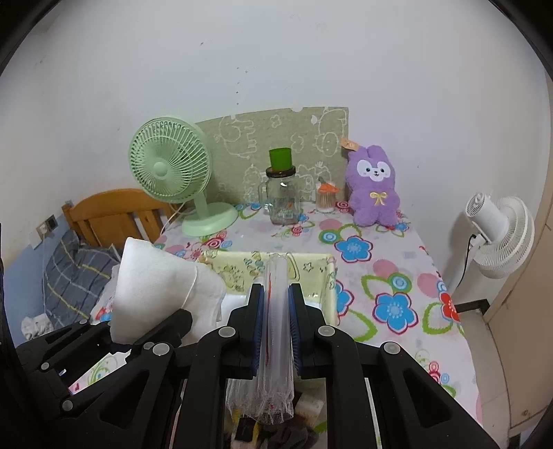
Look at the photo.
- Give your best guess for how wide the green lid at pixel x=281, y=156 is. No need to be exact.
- 5 centimeters
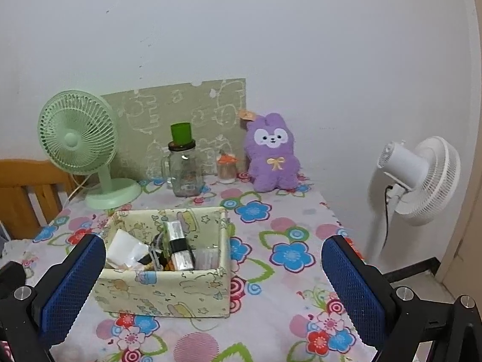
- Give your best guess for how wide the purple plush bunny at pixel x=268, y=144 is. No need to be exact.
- 12 centimeters
